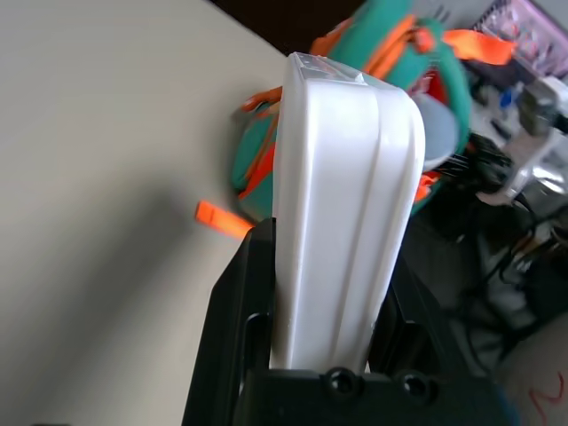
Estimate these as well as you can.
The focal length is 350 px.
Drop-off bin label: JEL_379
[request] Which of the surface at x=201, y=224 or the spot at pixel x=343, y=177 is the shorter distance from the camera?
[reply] The spot at pixel x=343, y=177 is closer.
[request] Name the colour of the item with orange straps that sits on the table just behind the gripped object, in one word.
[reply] Teal
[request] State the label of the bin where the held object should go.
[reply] JEL_379
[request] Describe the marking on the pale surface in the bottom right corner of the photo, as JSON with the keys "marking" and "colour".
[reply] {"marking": "handwritten squiggle", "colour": "red"}
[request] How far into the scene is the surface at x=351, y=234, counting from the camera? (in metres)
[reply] 0.078 meters or so.
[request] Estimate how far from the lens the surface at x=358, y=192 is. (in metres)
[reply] The camera is 0.074 meters from the surface at x=358, y=192.
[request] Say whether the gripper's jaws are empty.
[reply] No, they are holding a white object.
